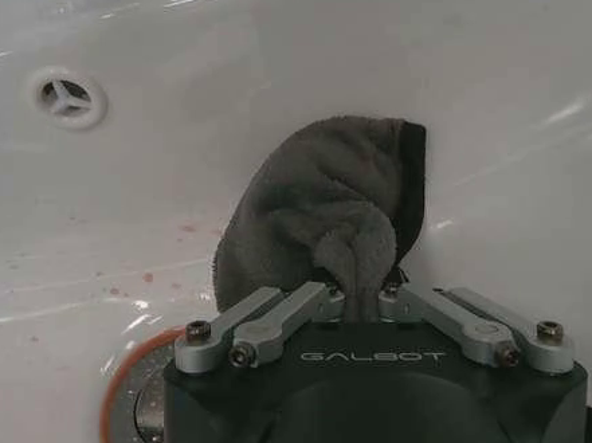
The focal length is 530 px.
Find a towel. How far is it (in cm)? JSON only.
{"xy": [316, 206], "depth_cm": 19.8}
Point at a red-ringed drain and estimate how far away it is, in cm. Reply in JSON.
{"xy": [126, 400], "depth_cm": 22.6}
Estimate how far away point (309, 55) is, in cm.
18.9
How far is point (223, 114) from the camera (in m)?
0.20
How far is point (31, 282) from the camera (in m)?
0.24
